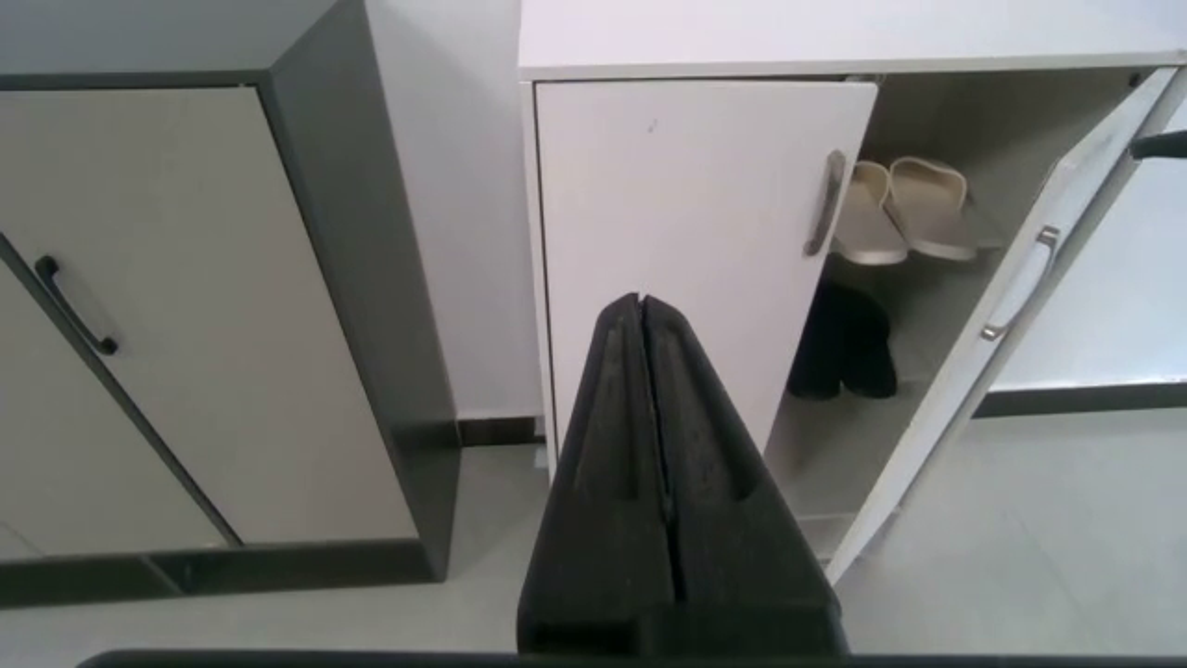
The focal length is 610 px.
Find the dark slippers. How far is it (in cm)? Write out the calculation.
Pixel: (844, 344)
Endpoints: (842, 286), (842, 388)
Span in pixels = 388 − 286 = 102 px
True span ≈ 13.7 cm
Depth = focal length × true span / span in pixels = 610 × 13.7 / 102 = 81.9 cm
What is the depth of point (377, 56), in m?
0.71
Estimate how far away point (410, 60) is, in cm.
71.8
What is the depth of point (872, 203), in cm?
69.8
